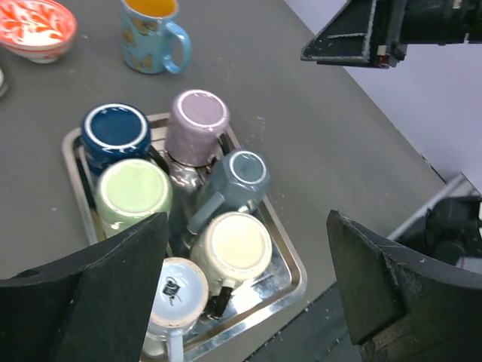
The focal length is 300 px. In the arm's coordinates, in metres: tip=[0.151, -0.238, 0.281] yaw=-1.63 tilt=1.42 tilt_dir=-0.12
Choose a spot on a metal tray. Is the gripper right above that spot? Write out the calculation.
Metal tray: at (280, 286)
Spot straight below the gripper: (190, 288)
Gap right in the image ≈ 0.140 m
Gap up in the image ≈ 0.028 m
Image right, in the arm's axes = (cos(yaw), sin(yaw)) = (cos(-1.63), sin(-1.63)) = (-0.059, -0.998)
Image up, in the arm's axes = (-sin(yaw), cos(yaw)) = (0.998, -0.059)
Move = gap right · image right + gap up · image up = 0.140 · (-0.059, -0.998) + 0.028 · (0.998, -0.059) = (0.020, -0.141) m
Target = tip + move = (0.151, -0.238) + (0.020, -0.141) = (0.171, -0.379) m
Length of the move = √(0.020² + (-0.141)²) = 0.142 m
Lined up (within 0.02 m)? 0.142 ≥ 0.02, so no
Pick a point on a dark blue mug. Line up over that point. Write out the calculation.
Dark blue mug: at (116, 128)
Spot straight below the gripper: (190, 288)
Gap right in the image ≈ -0.110 m
Gap up in the image ≈ 0.182 m
Image right, in the arm's axes = (cos(yaw), sin(yaw)) = (cos(-1.63), sin(-1.63)) = (-0.059, -0.998)
Image up, in the arm's axes = (-sin(yaw), cos(yaw)) = (0.998, -0.059)
Move = gap right · image right + gap up · image up = -0.110 · (-0.059, -0.998) + 0.182 · (0.998, -0.059) = (0.188, 0.099) m
Target = tip + move = (0.151, -0.238) + (0.188, 0.099) = (0.339, -0.139) m
Length of the move = √(0.188² + 0.099²) = 0.212 m
Lined up before moving (within 0.02 m)? 0.212 ≥ 0.02, so no
